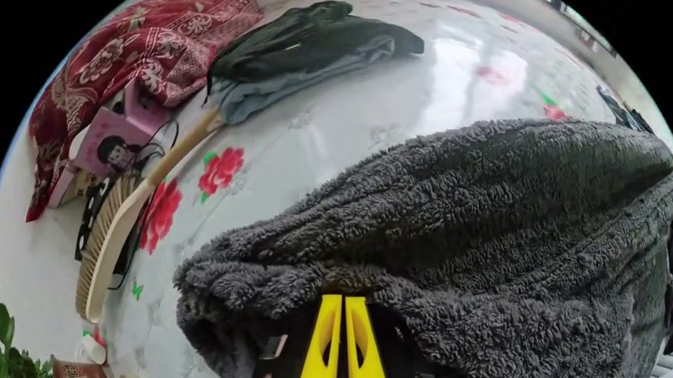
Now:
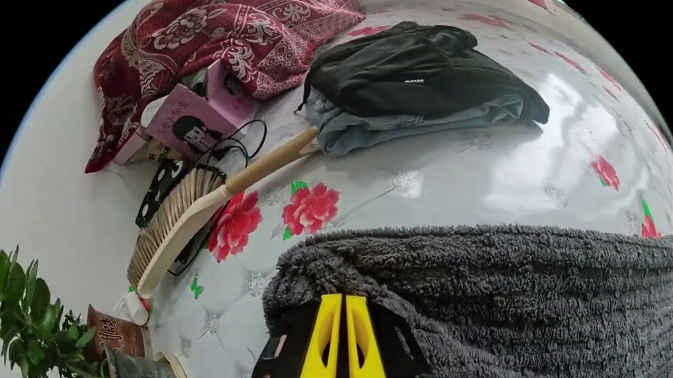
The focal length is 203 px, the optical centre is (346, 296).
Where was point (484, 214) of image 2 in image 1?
[372, 123]
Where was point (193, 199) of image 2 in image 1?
[121, 202]
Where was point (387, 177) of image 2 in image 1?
[283, 124]
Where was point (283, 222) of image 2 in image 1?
[200, 190]
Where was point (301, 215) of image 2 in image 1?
[214, 177]
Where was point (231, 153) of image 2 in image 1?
[150, 160]
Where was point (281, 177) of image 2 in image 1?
[194, 156]
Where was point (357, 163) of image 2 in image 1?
[256, 123]
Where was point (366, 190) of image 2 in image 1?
[266, 138]
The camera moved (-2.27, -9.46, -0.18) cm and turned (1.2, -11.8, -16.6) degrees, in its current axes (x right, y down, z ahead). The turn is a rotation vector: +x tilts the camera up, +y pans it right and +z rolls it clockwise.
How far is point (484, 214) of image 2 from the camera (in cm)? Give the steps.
In image 1: (372, 123)
Lens distortion: too large to triangulate
Depth ≈ 18.3 cm
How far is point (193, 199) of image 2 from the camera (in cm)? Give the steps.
In image 1: (121, 202)
Lens distortion: too large to triangulate
Depth ≈ 27.6 cm
